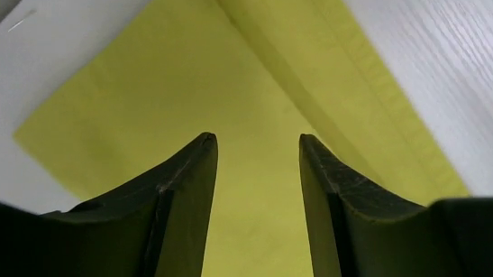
Q: Must the end effector translate rightward to align with the fabric at (180, 76)?
(A) No (B) Yes
A: A
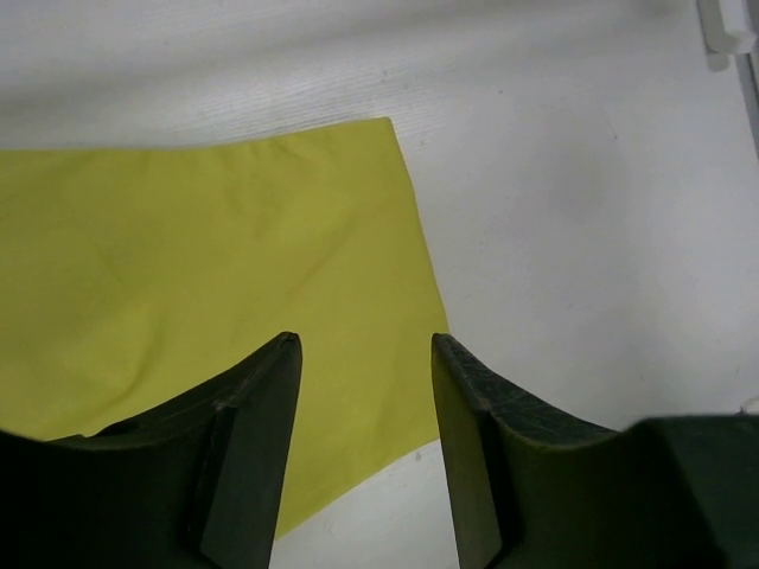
Q: Must the end effector translate rightward to align with the fabric at (154, 266)?
(A) Yes (B) No
A: B
